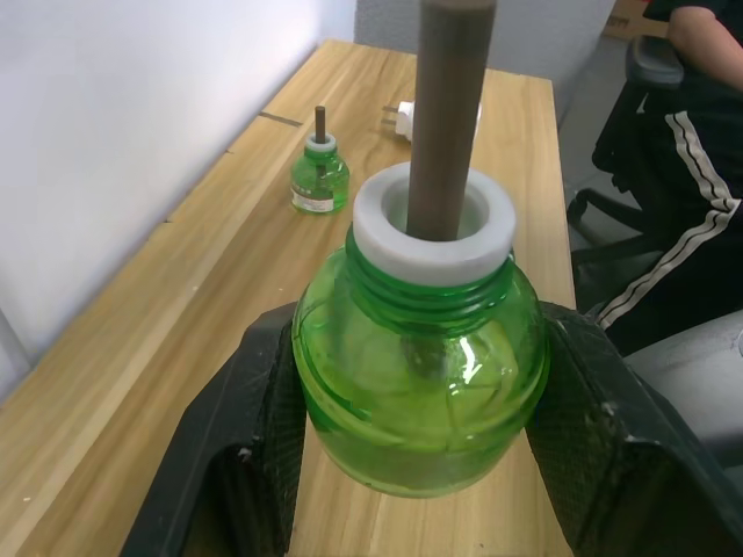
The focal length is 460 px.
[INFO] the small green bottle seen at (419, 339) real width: 4 cm
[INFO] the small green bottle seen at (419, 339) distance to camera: 7 cm
